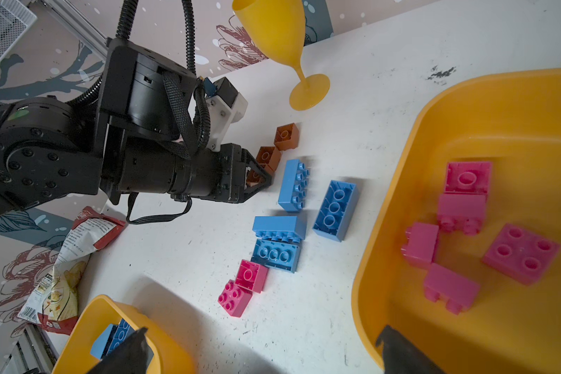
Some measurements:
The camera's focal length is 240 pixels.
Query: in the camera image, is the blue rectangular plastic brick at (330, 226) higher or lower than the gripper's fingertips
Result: Higher.
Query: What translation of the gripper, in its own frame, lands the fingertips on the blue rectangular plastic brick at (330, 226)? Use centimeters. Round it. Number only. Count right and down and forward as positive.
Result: (+8, +5, +17)
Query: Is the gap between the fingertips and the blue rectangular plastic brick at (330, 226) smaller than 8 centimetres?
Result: No.
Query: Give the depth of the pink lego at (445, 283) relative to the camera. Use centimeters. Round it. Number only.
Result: 19
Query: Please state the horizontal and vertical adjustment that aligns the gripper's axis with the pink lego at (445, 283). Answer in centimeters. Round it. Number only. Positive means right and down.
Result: (+14, +5)
